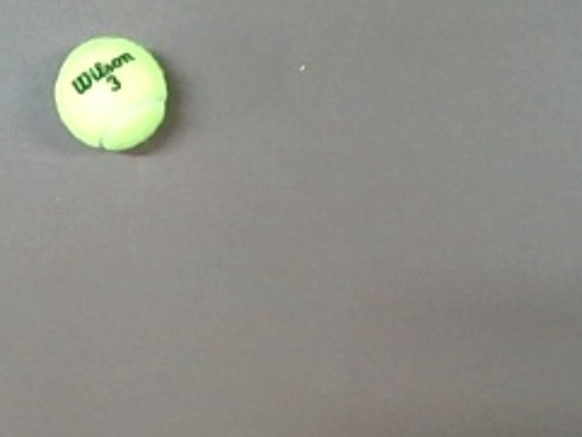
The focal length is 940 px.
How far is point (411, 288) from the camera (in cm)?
63.3
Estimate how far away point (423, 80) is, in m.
0.609
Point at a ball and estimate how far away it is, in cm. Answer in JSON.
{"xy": [112, 90], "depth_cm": 56.0}
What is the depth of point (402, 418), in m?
0.650
